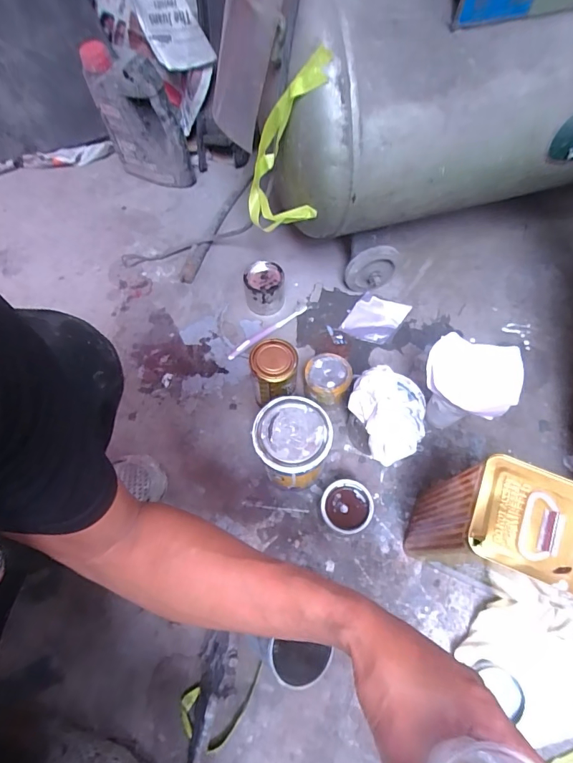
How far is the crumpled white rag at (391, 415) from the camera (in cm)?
57.4
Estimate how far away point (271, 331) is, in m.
0.774
